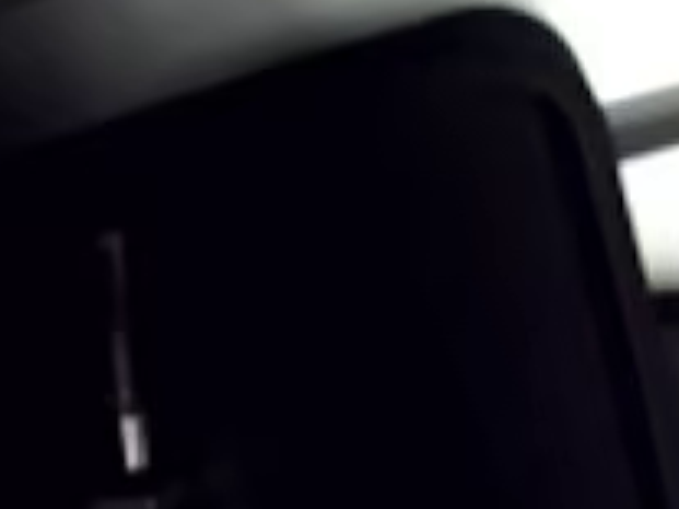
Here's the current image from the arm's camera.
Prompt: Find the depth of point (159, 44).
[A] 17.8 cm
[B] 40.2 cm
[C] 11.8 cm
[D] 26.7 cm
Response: [A]

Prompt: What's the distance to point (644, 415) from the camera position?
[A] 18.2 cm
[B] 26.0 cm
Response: [A]

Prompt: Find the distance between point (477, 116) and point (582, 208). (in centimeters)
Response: 2.1 cm

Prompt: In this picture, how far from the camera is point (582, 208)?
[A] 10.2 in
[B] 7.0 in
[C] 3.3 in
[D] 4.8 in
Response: [B]

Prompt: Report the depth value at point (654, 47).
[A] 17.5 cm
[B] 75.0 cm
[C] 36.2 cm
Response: [A]

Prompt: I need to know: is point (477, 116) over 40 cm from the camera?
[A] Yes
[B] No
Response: [B]

